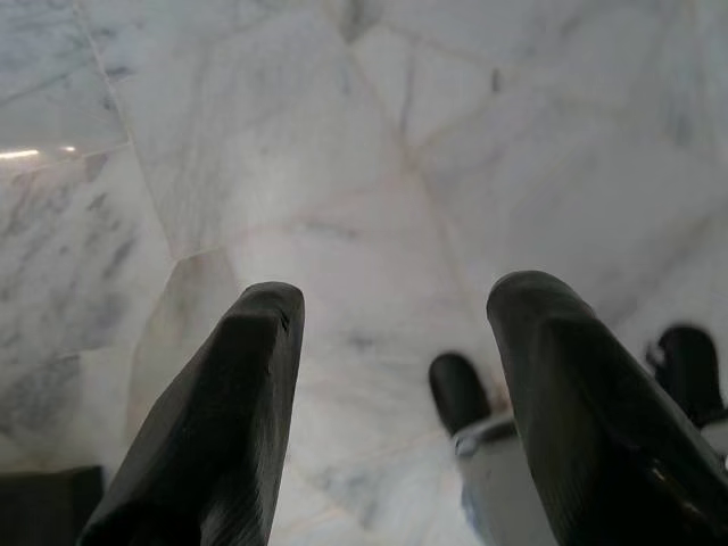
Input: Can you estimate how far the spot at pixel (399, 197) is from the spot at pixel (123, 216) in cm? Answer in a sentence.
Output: That's roughly 43 cm.
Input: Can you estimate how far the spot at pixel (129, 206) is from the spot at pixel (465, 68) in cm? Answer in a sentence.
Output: That's roughly 55 cm.
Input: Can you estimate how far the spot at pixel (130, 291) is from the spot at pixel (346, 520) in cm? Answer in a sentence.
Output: That's roughly 47 cm.
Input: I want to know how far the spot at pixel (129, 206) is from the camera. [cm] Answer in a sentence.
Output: It's 72 cm away.
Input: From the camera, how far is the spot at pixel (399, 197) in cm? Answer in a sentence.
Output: Its depth is about 66 cm.
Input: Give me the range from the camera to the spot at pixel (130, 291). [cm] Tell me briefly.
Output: Depth: 72 cm.
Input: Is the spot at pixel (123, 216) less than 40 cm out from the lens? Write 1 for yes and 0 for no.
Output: 0
